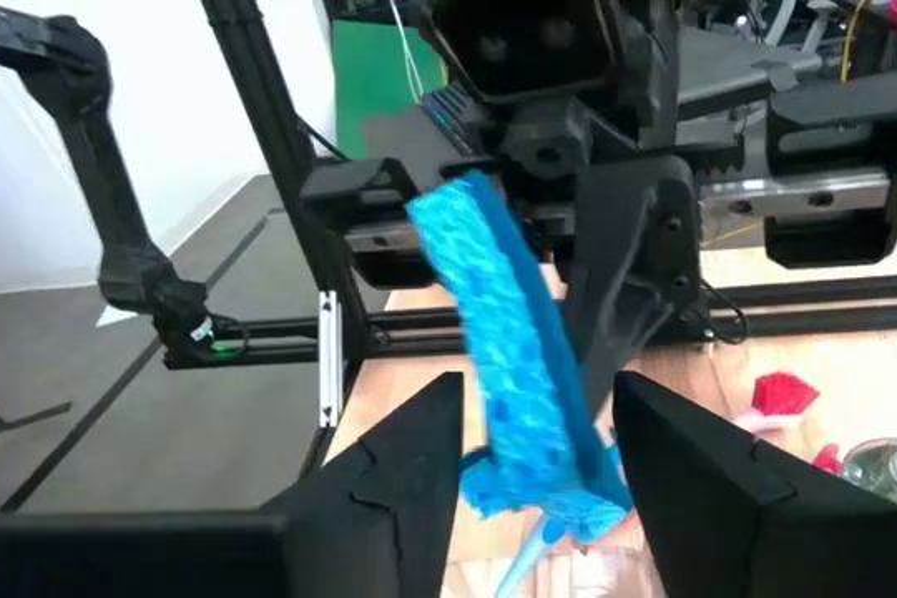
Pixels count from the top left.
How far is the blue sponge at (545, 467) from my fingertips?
20 mm
